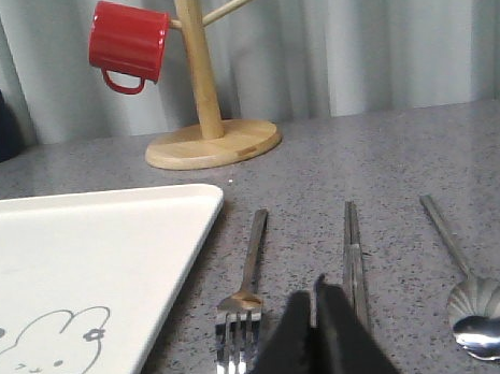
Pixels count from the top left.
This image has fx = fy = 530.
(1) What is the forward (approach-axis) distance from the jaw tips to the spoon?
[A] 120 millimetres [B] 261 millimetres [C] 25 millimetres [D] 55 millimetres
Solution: A
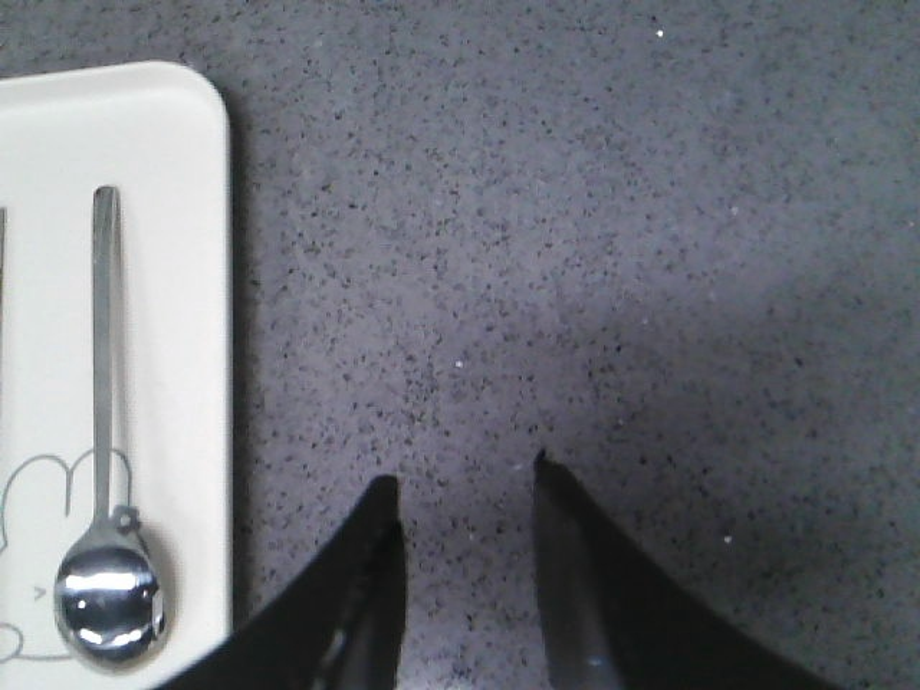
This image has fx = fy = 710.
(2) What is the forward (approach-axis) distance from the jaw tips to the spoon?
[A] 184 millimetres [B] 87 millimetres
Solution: B
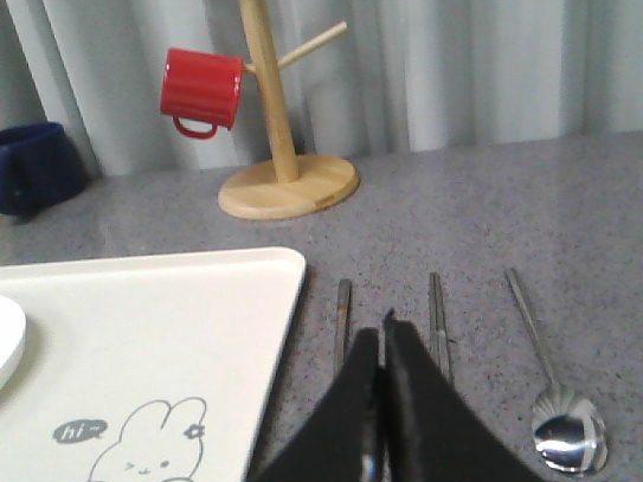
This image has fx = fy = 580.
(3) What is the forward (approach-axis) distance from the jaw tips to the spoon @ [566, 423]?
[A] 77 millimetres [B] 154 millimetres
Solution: B
